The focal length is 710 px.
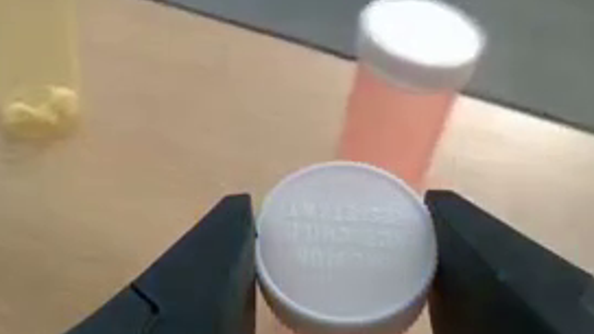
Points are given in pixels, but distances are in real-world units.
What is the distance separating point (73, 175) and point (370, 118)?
85 mm

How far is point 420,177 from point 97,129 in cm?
9.4

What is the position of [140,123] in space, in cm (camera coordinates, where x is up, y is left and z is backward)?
(1.3, 4.6, -20.9)

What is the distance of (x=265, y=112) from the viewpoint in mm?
220

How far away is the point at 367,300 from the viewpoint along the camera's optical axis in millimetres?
91

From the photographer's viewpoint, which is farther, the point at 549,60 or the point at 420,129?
the point at 549,60

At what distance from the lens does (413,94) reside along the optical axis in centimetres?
14.8

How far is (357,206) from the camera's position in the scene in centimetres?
10.1

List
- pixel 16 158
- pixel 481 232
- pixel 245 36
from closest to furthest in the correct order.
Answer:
pixel 481 232 → pixel 16 158 → pixel 245 36

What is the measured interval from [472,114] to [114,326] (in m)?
0.185

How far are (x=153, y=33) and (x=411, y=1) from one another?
11.1 cm

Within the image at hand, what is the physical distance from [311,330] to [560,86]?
1.950 m

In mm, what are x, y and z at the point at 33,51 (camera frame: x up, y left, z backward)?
(30, 68, -178)

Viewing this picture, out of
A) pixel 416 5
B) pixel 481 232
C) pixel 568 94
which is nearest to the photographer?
pixel 481 232

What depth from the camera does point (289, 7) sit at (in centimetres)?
198.0

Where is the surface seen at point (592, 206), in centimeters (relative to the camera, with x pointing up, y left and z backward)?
(-1.1, -8.7, -21.2)

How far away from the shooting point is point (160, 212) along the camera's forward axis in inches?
7.40

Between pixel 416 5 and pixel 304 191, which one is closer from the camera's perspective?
pixel 304 191

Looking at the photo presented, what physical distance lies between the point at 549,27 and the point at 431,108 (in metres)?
2.108

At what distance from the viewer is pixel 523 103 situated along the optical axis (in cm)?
181.3

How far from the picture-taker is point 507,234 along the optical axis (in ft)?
0.300

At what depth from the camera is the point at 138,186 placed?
0.634 ft

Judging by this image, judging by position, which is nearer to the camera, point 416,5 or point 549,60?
point 416,5
